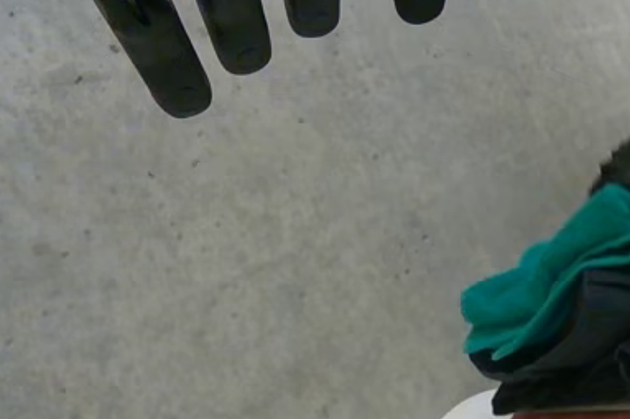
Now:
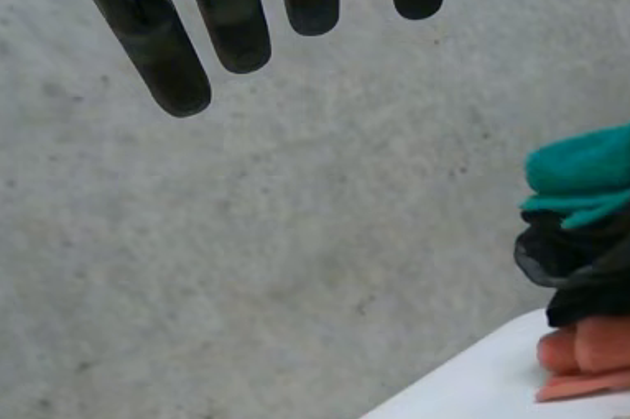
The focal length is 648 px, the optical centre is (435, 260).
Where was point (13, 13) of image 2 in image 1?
[3, 183]
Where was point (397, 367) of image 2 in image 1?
out of view
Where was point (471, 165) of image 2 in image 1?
[413, 265]
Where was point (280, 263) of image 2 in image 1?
[251, 381]
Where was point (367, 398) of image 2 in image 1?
out of view
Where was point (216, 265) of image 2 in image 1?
[195, 390]
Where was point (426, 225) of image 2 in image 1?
[378, 327]
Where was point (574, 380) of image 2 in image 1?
out of view
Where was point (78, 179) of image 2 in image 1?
[68, 329]
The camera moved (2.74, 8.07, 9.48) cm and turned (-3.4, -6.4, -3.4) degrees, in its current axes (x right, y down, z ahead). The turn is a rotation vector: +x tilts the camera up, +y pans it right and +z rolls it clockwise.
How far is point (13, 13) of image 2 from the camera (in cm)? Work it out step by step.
Same point in image 1: (3, 183)
Lens distortion: small
Corrected for the turn = (3, 183) rotated by (3.4, 6.4, 3.4) degrees = (103, 128)
Parallax in y = 128 - 13 = 115 px
Pixels from centre = 128 - 260 = -132 px
Depth = (focal length * move down - pixels from centre * move ahead) / parallax = (648 * 8.07 - (-132) * 9.48) / 115 = (5229.36 - (-1251.36)) / 115 = 6480.72 / 115 = 56.4 cm
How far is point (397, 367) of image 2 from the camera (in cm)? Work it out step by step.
Same point in image 1: out of view, so can't triangulate
Depth by eye ~ 73.7 cm
